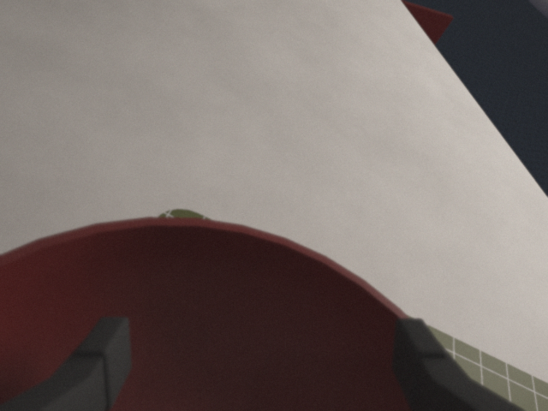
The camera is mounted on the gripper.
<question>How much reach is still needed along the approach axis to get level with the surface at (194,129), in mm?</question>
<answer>approximately 126 mm</answer>
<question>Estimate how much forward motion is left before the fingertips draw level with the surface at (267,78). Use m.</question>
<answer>approximately 0.191 m</answer>
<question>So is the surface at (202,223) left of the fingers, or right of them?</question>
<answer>left</answer>
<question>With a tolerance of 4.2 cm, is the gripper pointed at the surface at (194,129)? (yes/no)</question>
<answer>no</answer>
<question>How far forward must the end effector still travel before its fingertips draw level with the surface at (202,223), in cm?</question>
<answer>approximately 2.0 cm</answer>
